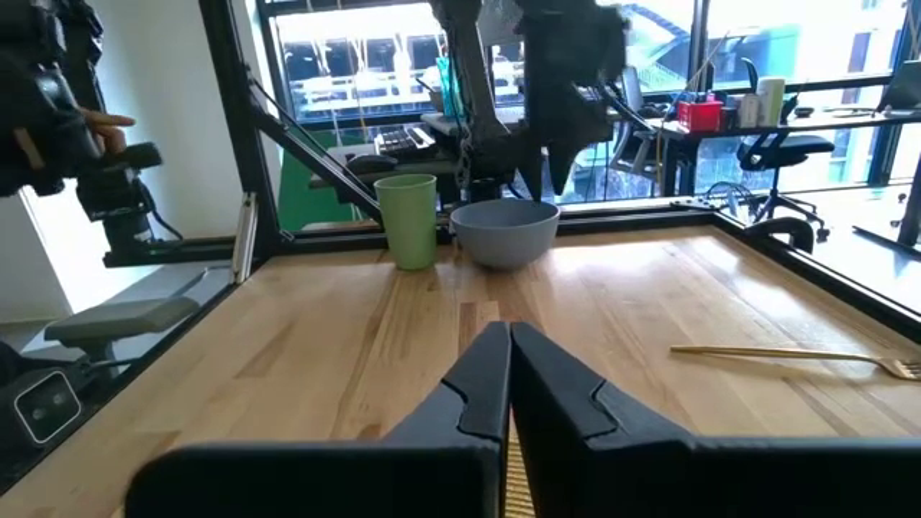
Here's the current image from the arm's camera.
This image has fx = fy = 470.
Lining up with the fork — what's the left/right and up/down move for the gripper? Answer: 34.1 centimetres right / 15.9 centimetres down.
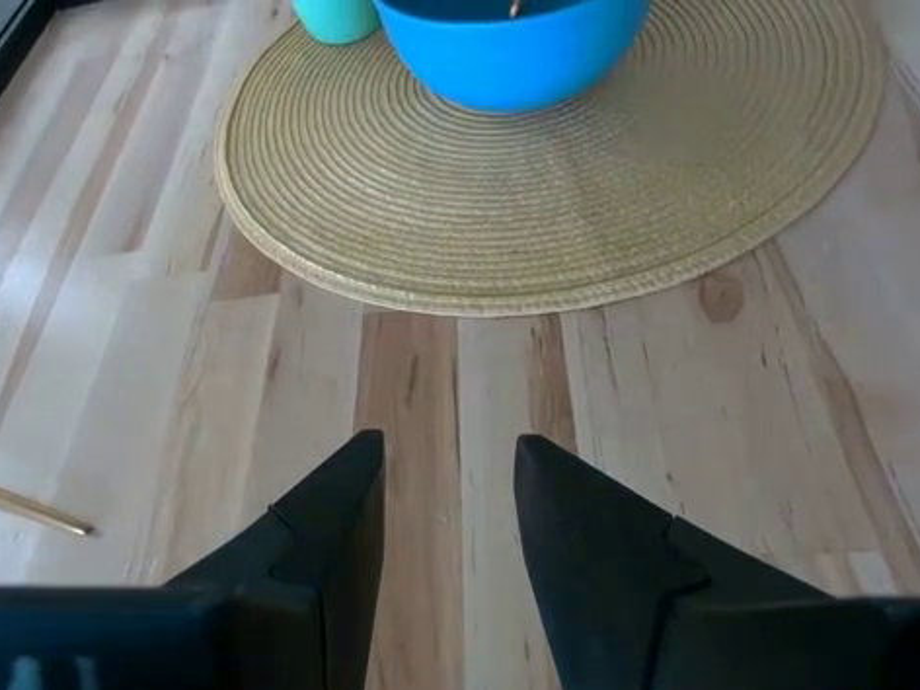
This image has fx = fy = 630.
Lining up with the bowl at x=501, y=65 — what's the left/right and up/down move for the gripper? Answer: 3.6 centimetres right / 8.5 centimetres up.
